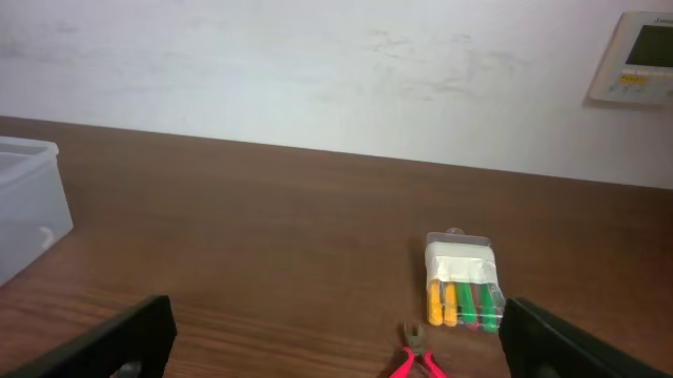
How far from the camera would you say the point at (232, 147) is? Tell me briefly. Approximately 62.1cm.
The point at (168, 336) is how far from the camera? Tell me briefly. 9.3cm or so.
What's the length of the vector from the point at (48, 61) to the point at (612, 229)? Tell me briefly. The distance is about 96.0cm.
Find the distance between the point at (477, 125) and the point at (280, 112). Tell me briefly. ~34.8cm
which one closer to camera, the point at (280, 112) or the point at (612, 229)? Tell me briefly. The point at (612, 229) is nearer.
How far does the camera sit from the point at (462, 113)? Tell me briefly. Depth: 58.4cm.
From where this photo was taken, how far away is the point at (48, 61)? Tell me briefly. 61.4cm from the camera.
